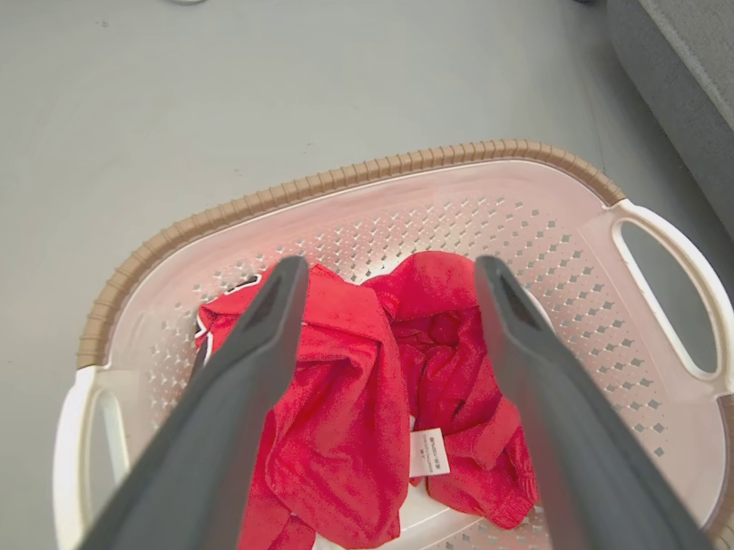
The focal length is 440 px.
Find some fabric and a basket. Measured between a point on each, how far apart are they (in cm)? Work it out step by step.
Fabric: pixel (425, 291), depth ≈ 28.9 cm
Basket: pixel (501, 198), depth ≈ 29.0 cm
Offset in the image plane ≈ 7.8 cm
Depth offset = 29.0 − 28.9 = 0.1 cm
Distance = √(offset in the image plane² + depth offset²) = √(7.8² + 0.1²) = 7.8 cm
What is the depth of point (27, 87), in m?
0.40
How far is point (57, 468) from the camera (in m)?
0.15
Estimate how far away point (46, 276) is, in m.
0.34
